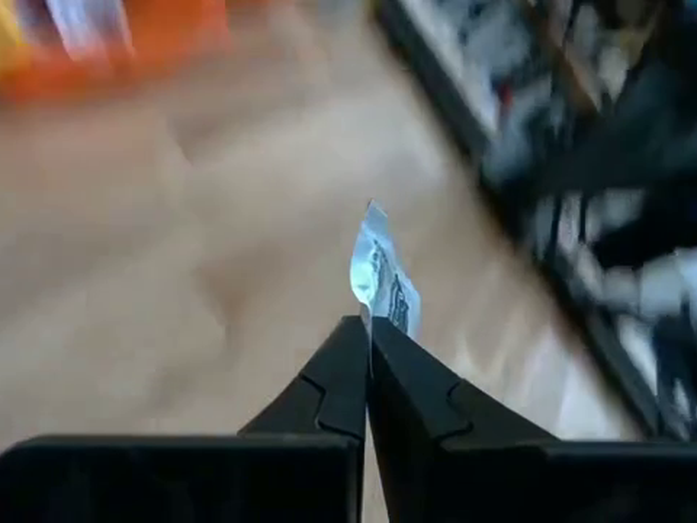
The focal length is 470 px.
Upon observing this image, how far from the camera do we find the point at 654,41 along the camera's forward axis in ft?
0.618

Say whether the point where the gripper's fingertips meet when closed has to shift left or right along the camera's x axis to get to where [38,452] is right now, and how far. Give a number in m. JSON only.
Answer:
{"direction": "left", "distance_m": 0.026}

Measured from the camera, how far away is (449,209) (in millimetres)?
451

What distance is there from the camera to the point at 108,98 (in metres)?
0.240

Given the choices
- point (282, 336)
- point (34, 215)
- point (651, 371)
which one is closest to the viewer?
point (34, 215)

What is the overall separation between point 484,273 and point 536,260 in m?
0.131

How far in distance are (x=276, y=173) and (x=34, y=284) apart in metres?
0.162

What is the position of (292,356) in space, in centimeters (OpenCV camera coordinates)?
(-3.2, 5.3, 26.2)

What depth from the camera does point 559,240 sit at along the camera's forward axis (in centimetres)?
54.4

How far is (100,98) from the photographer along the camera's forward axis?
0.777ft

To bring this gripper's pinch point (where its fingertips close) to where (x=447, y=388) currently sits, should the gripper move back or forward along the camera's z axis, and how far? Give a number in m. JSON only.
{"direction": "back", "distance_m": 0.038}

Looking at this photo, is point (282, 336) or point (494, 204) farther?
point (494, 204)

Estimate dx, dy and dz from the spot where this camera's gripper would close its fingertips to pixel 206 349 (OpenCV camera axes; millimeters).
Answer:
(-73, 23, 117)

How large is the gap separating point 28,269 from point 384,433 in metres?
0.173

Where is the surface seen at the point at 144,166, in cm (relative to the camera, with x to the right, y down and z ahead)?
(-10.7, -5.0, 24.1)

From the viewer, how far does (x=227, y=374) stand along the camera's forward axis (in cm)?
22.9

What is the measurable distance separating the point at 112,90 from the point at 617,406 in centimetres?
58.8

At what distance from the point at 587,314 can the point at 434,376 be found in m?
0.548

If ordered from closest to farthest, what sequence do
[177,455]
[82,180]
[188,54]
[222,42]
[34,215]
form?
1. [177,455]
2. [34,215]
3. [82,180]
4. [188,54]
5. [222,42]

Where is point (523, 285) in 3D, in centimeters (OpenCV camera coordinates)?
(18.2, 2.5, 50.2)

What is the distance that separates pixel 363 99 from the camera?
16.58 inches

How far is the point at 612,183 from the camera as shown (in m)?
0.178

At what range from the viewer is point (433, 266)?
39.6cm

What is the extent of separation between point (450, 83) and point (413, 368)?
0.511m

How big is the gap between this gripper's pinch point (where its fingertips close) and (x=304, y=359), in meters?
0.163

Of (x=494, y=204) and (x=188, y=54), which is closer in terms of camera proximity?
(x=188, y=54)
